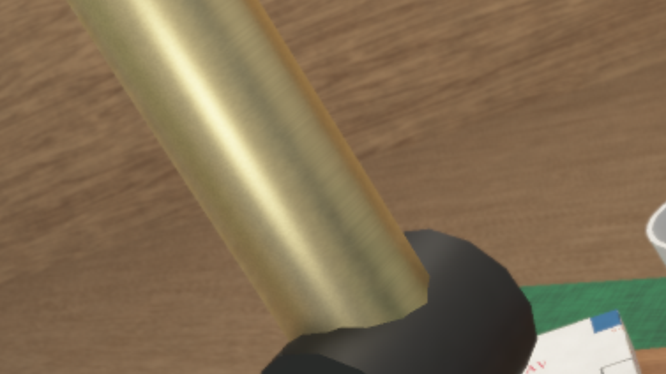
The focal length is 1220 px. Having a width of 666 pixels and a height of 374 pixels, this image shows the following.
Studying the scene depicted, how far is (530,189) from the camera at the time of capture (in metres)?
2.930

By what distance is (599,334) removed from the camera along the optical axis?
775mm

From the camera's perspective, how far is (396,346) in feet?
1.645

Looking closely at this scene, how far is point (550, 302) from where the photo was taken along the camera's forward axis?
2.972ft

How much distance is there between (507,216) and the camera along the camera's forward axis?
2851 mm

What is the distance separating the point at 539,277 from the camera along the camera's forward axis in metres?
2.513
